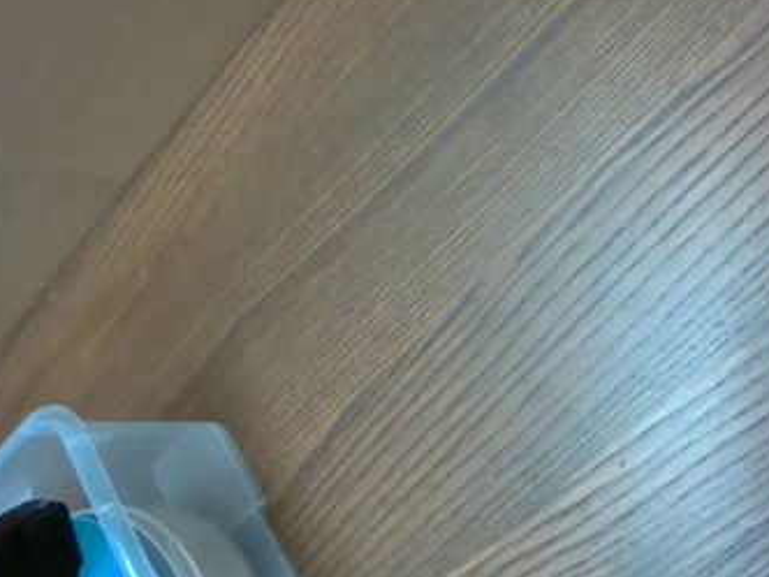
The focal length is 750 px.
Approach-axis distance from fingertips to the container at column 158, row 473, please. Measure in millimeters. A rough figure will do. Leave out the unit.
319
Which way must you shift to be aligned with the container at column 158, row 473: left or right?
left
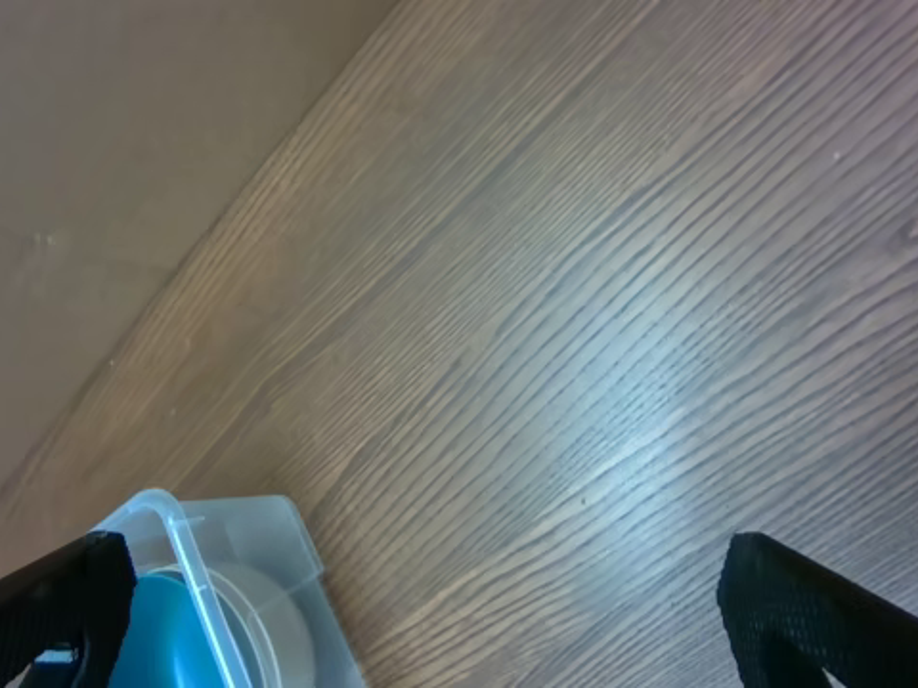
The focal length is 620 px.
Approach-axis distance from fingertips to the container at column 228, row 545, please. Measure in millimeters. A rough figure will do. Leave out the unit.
281
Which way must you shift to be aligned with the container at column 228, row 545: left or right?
left
